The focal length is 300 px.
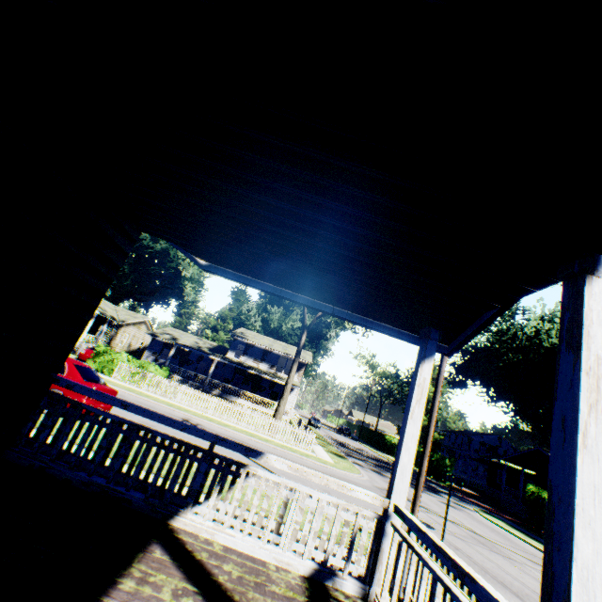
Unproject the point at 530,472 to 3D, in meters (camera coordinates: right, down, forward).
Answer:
(27.51, 20.62, 36.16)

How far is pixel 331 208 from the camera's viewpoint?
273 centimetres

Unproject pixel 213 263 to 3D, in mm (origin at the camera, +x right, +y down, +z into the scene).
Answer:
(-1506, -643, 5211)

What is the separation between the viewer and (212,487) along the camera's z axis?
6254 millimetres

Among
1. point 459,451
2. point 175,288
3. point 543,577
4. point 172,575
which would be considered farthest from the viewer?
point 175,288

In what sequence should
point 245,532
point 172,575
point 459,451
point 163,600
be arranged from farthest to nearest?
point 459,451 > point 245,532 > point 172,575 > point 163,600

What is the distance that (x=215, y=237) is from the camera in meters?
4.17

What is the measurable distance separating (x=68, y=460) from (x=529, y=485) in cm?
2840

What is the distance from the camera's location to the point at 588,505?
170 cm

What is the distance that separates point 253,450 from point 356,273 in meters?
2.67

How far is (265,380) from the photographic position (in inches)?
1533

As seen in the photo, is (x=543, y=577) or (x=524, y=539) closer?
(x=543, y=577)

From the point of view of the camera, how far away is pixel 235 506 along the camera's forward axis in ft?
20.3

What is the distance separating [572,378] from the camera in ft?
6.49

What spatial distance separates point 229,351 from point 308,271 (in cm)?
3756

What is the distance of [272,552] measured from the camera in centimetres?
364

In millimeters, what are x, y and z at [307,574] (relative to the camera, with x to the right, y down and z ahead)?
(73, 3266, 3598)

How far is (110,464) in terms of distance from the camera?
6.27m

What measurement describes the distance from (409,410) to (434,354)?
2.99ft

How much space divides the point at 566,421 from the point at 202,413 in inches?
830

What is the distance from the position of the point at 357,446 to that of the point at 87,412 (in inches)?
1709

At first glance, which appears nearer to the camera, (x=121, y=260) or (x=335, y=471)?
(x=121, y=260)

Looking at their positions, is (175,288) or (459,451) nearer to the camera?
(459,451)
